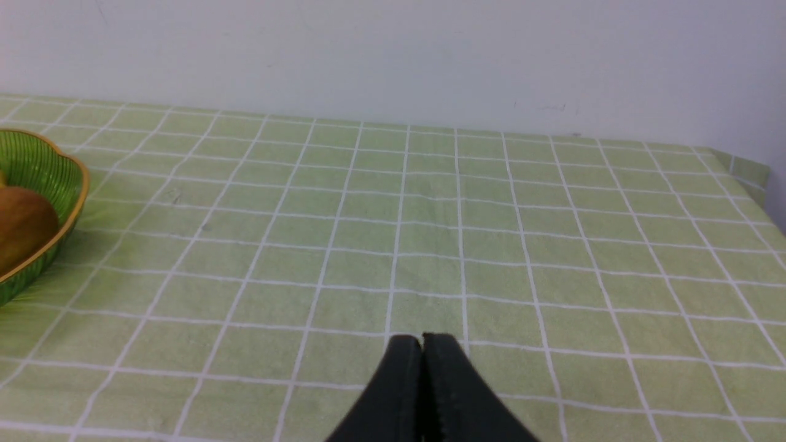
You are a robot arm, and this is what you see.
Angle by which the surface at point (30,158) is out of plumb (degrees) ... 35
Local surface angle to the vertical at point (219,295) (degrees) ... 90
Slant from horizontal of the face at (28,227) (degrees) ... 60
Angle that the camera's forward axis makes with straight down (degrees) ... 55
